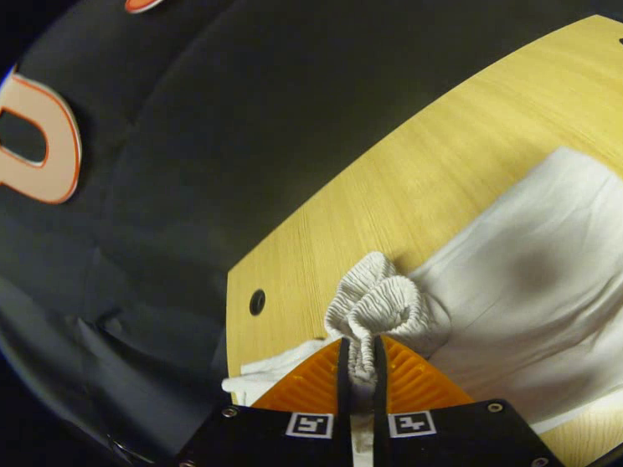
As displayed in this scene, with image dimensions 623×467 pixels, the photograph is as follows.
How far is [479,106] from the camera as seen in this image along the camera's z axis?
10.10 inches

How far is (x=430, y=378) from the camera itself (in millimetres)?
84

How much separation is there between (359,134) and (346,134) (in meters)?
0.021

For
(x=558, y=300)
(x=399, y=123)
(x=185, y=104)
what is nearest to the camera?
(x=558, y=300)

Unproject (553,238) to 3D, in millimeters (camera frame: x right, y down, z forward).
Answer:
(158, 5, 124)

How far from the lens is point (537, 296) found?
0.120 metres

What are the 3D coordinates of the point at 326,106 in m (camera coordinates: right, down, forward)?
(0.015, -0.191, 0.321)

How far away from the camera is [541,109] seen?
0.177 m

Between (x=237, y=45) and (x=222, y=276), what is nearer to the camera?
(x=237, y=45)

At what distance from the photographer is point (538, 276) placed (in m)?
0.124

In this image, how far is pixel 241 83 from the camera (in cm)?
26.5

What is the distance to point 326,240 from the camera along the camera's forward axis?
358 mm

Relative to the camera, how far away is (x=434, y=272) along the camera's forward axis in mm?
182

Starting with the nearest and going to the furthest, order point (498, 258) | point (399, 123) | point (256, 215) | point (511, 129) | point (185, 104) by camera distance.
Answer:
point (498, 258) < point (511, 129) < point (185, 104) < point (399, 123) < point (256, 215)

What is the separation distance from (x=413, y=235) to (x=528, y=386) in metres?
0.197

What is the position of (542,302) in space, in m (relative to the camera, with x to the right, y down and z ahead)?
(0.141, 0.052, 0.116)

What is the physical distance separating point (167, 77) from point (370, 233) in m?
0.330

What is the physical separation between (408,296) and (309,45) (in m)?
0.307

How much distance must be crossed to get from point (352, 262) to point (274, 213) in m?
0.209

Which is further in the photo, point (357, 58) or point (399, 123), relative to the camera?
point (399, 123)

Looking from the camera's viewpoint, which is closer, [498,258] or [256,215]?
[498,258]

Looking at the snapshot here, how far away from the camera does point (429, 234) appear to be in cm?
24.5

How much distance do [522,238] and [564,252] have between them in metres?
0.035
